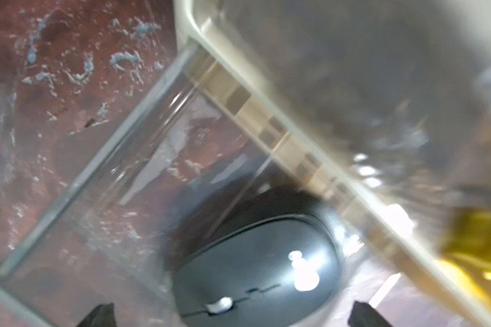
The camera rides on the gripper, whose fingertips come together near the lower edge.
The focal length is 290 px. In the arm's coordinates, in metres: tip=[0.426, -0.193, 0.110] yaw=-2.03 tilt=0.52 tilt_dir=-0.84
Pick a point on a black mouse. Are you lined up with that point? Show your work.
Black mouse: pixel (265, 274)
Where the gripper would land: (210, 260)
Error right in the image ≈ 0.026 m
Error up in the image ≈ -0.006 m
Image right, in the arm's axes = (cos(yaw), sin(yaw)) = (cos(-2.03), sin(-2.03)) = (-0.443, -0.896)
Image up, in the arm's axes = (-sin(yaw), cos(yaw)) = (0.896, -0.443)
Move = error right × image right + error up × image up = 0.026 × (-0.443, -0.896) + (-0.006) × (0.896, -0.443) = (-0.017, -0.021) m
Target = tip + move = (0.426, -0.193) + (-0.017, -0.021) = (0.409, -0.214) m
Length of the move = √((-0.017)² + (-0.021)²) = 0.027 m
Lined up (within 0.02 m)? 0.027 ≥ 0.02, so no
